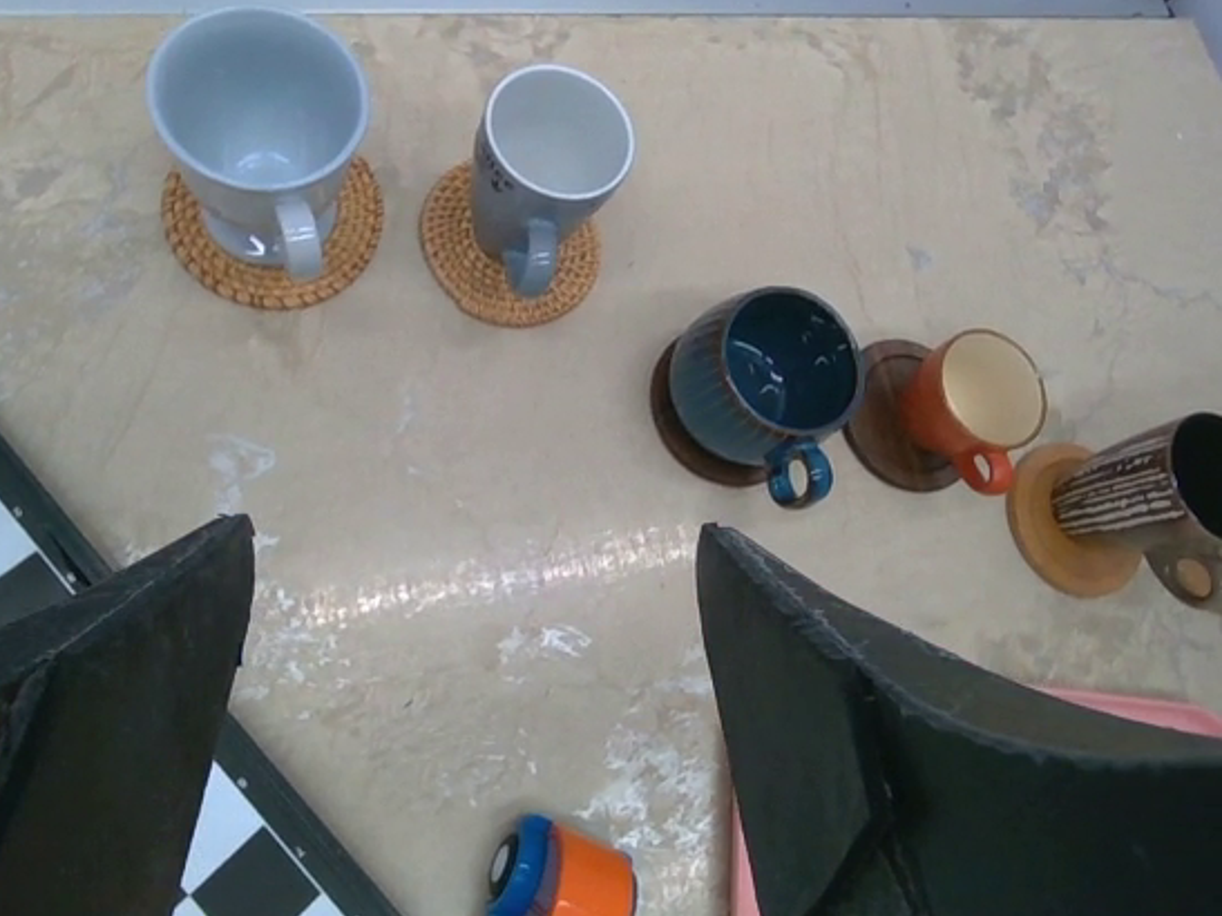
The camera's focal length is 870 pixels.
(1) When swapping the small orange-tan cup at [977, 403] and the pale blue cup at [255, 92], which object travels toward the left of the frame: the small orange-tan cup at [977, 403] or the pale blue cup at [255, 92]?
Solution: The small orange-tan cup.
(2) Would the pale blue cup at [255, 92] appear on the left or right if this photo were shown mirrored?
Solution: Right.
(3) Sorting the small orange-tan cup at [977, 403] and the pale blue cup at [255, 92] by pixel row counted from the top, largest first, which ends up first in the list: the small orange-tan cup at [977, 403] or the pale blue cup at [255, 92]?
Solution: The small orange-tan cup.
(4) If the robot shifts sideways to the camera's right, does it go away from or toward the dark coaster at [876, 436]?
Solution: Toward.
